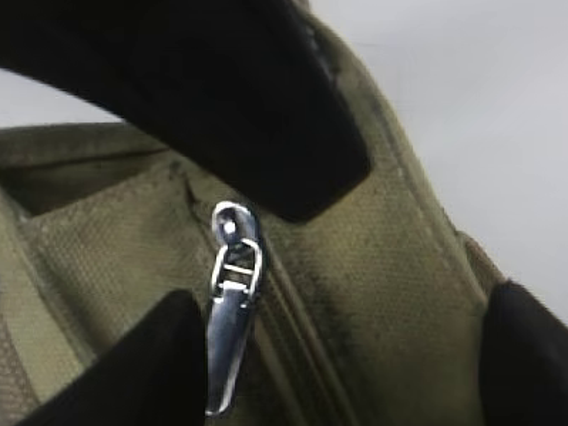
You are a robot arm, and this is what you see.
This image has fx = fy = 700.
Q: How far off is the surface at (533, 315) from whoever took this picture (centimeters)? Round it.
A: 10 centimetres
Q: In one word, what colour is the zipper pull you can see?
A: Silver
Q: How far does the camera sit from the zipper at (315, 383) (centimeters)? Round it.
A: 14 centimetres
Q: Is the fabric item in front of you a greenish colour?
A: Yes, olive green.
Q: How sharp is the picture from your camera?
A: Somewhat blurry and soft
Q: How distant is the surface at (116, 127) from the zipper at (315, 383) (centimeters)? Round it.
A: 8 centimetres
